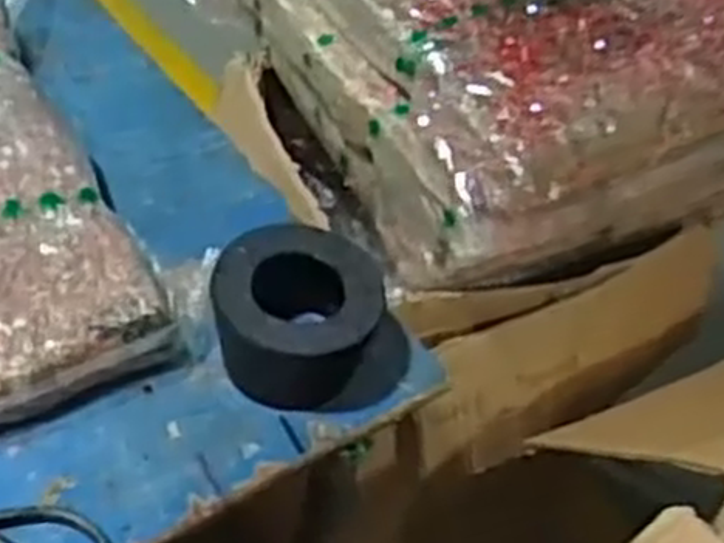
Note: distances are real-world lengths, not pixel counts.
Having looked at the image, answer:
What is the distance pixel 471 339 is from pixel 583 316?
11.3 centimetres

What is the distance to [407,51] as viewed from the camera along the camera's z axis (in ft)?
3.049

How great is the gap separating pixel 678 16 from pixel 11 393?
0.647 m

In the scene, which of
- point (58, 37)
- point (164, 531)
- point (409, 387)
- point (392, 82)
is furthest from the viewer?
point (58, 37)

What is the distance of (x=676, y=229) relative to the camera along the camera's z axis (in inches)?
41.41

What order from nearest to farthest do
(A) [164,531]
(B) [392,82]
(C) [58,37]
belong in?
(A) [164,531], (B) [392,82], (C) [58,37]

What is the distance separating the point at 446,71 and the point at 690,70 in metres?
0.208

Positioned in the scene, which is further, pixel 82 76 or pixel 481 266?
pixel 82 76

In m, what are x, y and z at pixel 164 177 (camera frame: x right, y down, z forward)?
(-0.170, -0.081, 0.953)

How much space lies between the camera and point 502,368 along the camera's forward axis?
1.004 metres

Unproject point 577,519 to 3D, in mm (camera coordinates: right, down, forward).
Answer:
(298, 346, 1609)

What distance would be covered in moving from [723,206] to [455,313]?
11.68 inches

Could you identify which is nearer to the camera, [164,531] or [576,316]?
[164,531]

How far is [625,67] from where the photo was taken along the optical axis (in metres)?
0.932

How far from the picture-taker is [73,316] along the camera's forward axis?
750 millimetres

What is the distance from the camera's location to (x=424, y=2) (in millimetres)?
964

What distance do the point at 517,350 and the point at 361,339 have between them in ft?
0.871

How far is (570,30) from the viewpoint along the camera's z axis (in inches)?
37.78

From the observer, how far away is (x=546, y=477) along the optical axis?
160.3 centimetres

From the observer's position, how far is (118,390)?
783 mm

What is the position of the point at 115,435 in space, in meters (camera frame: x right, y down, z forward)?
(-0.167, 0.111, 0.750)

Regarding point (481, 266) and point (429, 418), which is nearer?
point (481, 266)

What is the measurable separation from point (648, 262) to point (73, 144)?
0.523 meters
